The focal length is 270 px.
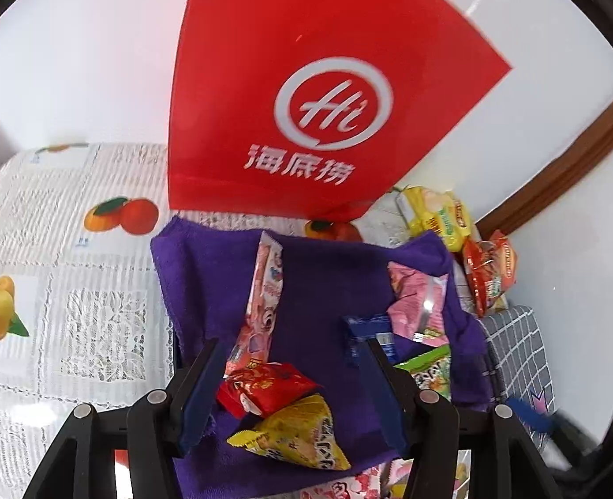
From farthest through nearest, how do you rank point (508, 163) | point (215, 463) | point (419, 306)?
point (508, 163)
point (419, 306)
point (215, 463)

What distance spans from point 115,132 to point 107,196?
0.099 metres

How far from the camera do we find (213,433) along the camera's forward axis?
0.158 meters

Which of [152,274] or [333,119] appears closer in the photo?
[333,119]

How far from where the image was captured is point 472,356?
0.269 metres

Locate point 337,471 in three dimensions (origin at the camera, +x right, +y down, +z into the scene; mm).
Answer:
(26, 163, 150)

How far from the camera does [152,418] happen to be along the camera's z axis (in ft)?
0.183

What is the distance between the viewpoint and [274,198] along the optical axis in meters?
0.265

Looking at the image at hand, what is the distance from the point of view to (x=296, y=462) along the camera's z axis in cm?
14.3

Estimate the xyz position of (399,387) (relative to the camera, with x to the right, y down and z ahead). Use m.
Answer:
(0.031, 0.045, 0.078)

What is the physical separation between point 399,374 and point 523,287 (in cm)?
66.8

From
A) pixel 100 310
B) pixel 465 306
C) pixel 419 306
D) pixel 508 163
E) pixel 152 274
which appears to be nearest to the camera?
pixel 100 310

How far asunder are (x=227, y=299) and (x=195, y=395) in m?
0.154

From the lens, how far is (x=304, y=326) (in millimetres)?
240

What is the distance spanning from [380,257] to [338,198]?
0.260 feet

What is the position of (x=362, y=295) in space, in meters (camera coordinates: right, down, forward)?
(0.060, 0.049, 0.285)

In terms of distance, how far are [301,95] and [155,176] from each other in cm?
19.8

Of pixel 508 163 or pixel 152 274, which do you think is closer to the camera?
pixel 152 274

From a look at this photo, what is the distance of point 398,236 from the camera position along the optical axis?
380 millimetres

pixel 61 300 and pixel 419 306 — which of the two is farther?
pixel 419 306

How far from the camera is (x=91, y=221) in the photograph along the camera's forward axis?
0.677ft

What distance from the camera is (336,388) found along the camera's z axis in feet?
0.719

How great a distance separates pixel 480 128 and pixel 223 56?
15.78 inches
